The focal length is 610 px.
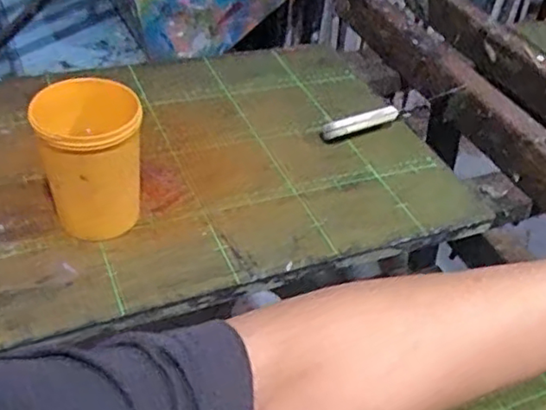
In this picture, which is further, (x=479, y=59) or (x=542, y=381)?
(x=479, y=59)

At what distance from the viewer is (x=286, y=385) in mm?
259

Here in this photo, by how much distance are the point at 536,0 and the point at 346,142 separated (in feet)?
6.761

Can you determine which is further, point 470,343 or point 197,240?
point 197,240

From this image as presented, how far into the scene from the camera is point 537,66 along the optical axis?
0.825 metres

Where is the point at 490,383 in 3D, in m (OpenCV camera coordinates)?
(0.099, 0.081, 0.275)

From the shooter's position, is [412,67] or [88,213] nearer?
[88,213]

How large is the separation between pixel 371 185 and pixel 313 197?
0.068 metres

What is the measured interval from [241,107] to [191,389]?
1.708 ft

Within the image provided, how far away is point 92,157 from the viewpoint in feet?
1.595

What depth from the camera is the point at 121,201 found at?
0.527 metres

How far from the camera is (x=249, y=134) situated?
0.690 metres

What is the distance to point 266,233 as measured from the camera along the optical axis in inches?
22.95

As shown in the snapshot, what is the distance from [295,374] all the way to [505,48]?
750 millimetres

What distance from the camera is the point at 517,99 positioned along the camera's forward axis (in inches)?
34.24

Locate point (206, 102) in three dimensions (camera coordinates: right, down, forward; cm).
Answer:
(-7.9, -12.3, 73.5)

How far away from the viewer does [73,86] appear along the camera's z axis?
528 millimetres

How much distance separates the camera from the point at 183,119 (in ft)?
2.328

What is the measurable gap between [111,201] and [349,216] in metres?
0.233

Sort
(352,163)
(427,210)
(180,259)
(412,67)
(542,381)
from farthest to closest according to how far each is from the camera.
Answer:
(412,67), (352,163), (427,210), (180,259), (542,381)

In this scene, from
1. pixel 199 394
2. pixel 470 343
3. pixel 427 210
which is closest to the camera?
pixel 199 394

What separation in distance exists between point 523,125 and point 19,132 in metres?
0.553

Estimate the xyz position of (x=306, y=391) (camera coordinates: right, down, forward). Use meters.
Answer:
(0.014, 0.079, 0.259)
